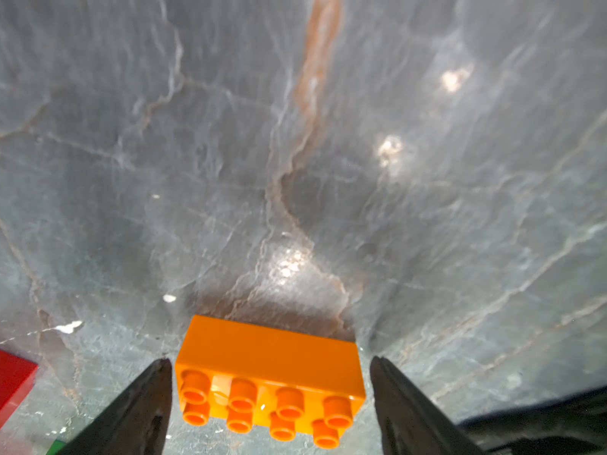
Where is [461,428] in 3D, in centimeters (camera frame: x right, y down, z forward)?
(7.6, 9.2, 13.5)

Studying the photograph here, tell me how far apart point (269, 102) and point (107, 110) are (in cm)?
4.0

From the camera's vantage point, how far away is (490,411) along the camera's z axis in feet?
0.415

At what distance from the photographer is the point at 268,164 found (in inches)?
2.55

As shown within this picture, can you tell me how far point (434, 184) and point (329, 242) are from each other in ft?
0.099

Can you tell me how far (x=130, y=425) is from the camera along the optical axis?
0.062 meters

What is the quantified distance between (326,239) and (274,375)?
0.046m

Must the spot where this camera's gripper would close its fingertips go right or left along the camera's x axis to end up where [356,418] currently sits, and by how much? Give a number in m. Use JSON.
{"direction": "right", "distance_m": 0.037}

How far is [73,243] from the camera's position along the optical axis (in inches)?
3.02

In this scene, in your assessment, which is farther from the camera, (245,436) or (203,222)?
(245,436)

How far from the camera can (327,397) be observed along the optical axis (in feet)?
0.279

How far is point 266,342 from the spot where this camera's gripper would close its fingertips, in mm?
13

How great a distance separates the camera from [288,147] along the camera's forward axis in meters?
0.063

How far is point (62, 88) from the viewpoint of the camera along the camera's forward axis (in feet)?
0.176

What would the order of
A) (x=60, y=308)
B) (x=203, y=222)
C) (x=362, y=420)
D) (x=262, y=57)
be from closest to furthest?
(x=262, y=57), (x=203, y=222), (x=60, y=308), (x=362, y=420)

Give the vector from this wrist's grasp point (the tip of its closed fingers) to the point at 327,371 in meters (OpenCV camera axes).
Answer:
(0.019, -0.005, -0.006)

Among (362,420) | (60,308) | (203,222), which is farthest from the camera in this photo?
(362,420)

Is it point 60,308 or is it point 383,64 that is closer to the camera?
point 383,64

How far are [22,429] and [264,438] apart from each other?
0.589ft

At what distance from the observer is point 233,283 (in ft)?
0.283

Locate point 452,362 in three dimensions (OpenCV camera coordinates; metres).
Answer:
(0.057, 0.049, 0.108)

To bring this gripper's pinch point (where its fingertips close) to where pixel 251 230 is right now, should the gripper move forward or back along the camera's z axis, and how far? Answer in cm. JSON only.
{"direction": "back", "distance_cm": 1.9}

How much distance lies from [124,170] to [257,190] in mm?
37

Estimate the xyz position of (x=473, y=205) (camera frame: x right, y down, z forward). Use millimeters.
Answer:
(43, -5, 72)

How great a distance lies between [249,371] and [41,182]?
83mm

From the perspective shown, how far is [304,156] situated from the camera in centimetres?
6.4
